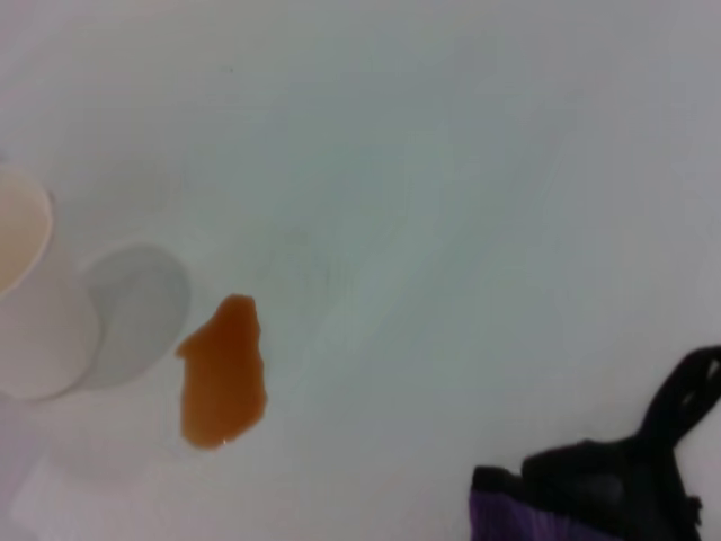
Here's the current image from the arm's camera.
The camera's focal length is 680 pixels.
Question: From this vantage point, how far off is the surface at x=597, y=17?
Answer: 38.9 cm

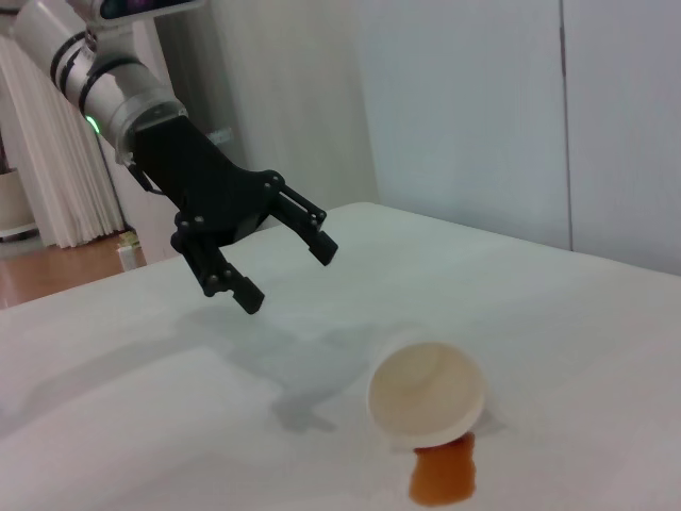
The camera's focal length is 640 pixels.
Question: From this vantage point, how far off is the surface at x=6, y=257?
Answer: 367.4 cm

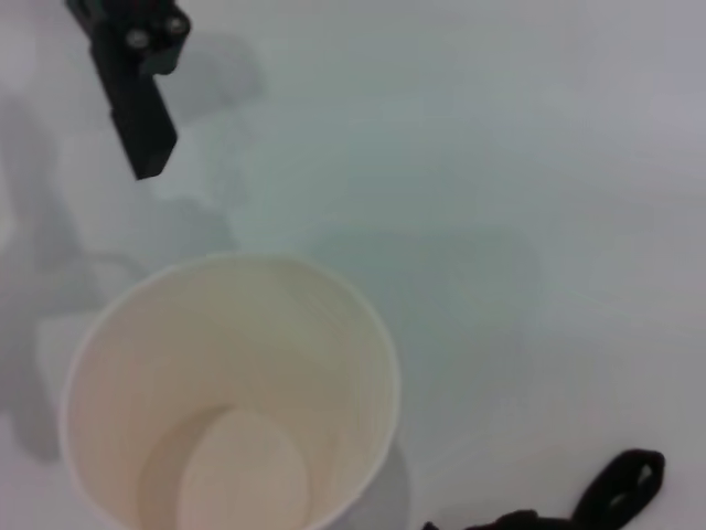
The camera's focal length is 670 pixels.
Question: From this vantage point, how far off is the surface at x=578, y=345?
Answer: 29.1 cm

